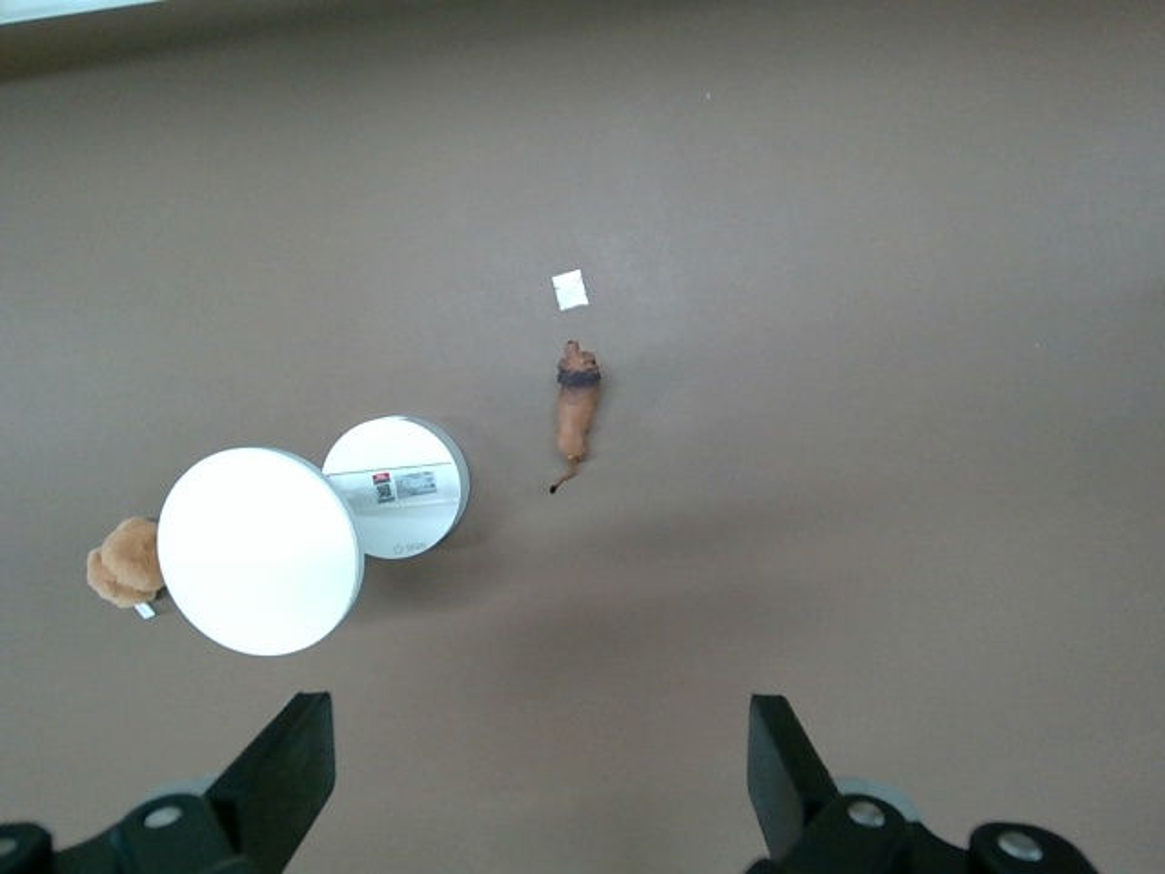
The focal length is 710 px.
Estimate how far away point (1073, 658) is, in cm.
61.1
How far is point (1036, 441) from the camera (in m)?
0.595
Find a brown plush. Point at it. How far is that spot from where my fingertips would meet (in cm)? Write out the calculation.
Where the fingertips would meet: at (543, 711), depth ≈ 16.4 cm
Brown plush: at (122, 569), depth ≈ 58.9 cm
Ahead = object depth − fingertip depth = 58.9 − 16.4 = 42.5 cm
Right of the fingertips ≈ -38.1 cm
Down from the fingertips ≈ 4.2 cm
Distance = √(ahead² + right² + down²) = √(42.5² + (-38.1)² + 4.2²) = 57.2 cm
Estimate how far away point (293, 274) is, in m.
0.601
